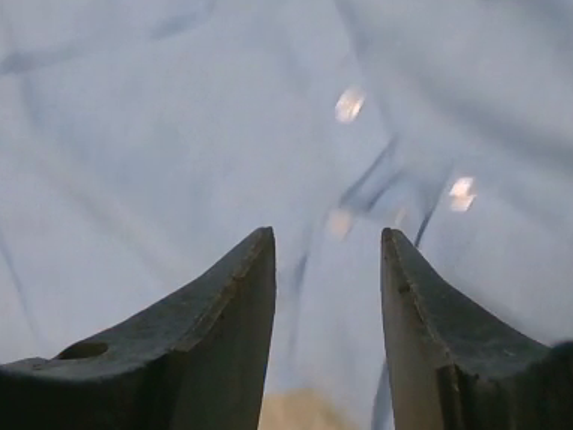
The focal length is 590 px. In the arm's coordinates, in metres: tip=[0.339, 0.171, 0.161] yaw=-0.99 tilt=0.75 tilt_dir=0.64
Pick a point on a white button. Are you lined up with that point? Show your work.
White button: pixel (350, 104)
Going straight down, the gripper lands at: (353, 172)
Gap right in the image ≈ -0.001 m
Gap up in the image ≈ 0.032 m
Image right, in the arm's axes = (cos(yaw), sin(yaw)) = (cos(-0.99), sin(-0.99)) = (0.549, -0.836)
Image up, in the arm's axes = (-sin(yaw), cos(yaw)) = (0.836, 0.549)
Move = gap right × image right + gap up × image up = -0.001 × (0.549, -0.836) + 0.032 × (0.836, 0.549) = (0.026, 0.018) m
New position = tip + move = (0.339, 0.171) + (0.026, 0.018) = (0.365, 0.189) m
Distance to move = √(0.026² + 0.018²) = 0.032 m
Lined up (within 0.02 m)? 0.032 ≥ 0.02, so no
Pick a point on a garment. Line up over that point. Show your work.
Garment: pixel (153, 36)
Going straight down, the gripper lands at: (353, 172)
Gap right in the image ≈ -0.093 m
Gap up in the image ≈ 0.063 m
Image right, in the arm's axes = (cos(yaw), sin(yaw)) = (cos(-0.99), sin(-0.99)) = (0.549, -0.836)
Image up, in the arm's axes = (-sin(yaw), cos(yaw)) = (0.836, 0.549)
Move = gap right × image right + gap up × image up = -0.093 × (0.549, -0.836) + 0.063 × (0.836, 0.549) = (0.002, 0.112) m
New position = tip + move = (0.339, 0.171) + (0.002, 0.112) = (0.341, 0.283) m
Distance to move = √(0.002² + 0.112²) = 0.112 m
Lined up already (within 0.02 m)? 0.112 ≥ 0.02, so no
